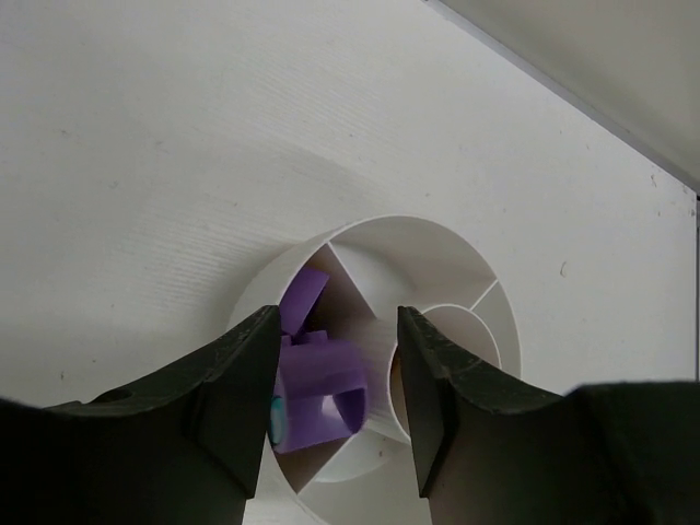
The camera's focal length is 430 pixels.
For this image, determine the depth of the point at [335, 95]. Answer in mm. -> 303 mm from the camera.
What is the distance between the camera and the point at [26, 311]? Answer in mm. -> Close to 205 mm.
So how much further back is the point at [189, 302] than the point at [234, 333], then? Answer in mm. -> Close to 126 mm.
